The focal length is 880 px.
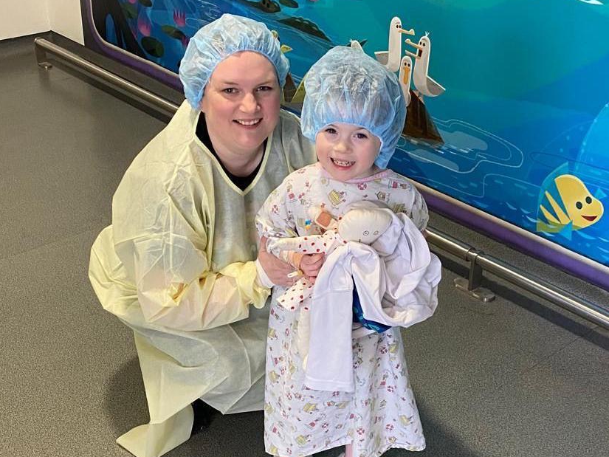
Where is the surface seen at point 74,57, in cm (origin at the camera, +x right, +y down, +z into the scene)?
(-115, -86, 439)

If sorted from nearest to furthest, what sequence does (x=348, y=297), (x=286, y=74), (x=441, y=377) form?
1. (x=348, y=297)
2. (x=286, y=74)
3. (x=441, y=377)

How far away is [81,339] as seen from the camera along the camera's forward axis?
8.56 ft

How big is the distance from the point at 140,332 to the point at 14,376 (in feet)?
1.61

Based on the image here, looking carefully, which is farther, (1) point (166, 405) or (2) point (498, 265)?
(2) point (498, 265)

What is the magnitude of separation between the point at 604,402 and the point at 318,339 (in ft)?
3.39

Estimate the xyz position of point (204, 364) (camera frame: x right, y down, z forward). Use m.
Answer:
(-0.24, 0.33, 2.12)

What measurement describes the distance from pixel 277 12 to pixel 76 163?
1.05 metres

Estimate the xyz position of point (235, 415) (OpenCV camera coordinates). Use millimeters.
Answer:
(-185, 497, 2340)

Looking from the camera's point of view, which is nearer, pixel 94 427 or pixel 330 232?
pixel 330 232

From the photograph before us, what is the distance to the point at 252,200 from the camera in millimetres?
2107

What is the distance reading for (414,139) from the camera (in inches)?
127

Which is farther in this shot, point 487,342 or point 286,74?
point 487,342

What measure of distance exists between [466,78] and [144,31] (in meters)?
2.00

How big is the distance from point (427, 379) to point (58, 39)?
351cm

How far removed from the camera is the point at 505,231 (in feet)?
9.98

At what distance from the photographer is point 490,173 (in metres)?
3.01

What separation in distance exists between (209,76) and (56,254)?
1.36 meters

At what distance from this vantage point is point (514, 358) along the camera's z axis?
256 cm

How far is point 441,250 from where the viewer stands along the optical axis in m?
3.09

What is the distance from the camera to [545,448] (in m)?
2.23

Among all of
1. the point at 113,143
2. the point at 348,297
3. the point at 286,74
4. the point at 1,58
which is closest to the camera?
the point at 348,297

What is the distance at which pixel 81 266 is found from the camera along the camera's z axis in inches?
117
